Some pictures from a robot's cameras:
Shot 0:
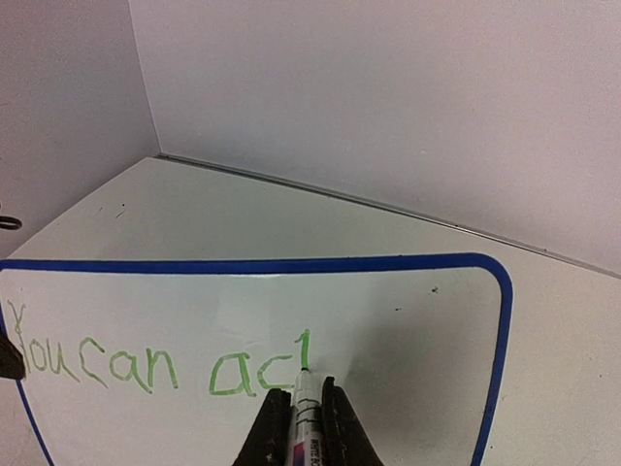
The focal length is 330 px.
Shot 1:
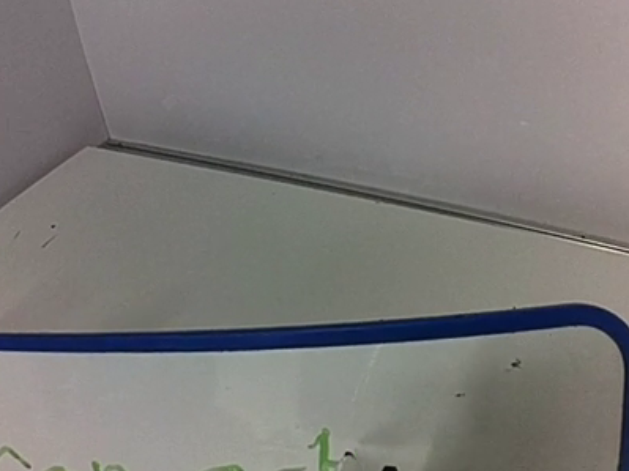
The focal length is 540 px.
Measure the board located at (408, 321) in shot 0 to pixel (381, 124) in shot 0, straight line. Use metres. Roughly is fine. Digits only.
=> 0.39
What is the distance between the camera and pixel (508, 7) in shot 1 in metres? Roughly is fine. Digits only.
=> 0.40
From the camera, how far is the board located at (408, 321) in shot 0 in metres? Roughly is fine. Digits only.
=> 0.13
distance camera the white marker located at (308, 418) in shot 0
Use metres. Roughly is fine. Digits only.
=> 0.07
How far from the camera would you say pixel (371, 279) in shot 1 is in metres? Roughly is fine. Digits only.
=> 0.46
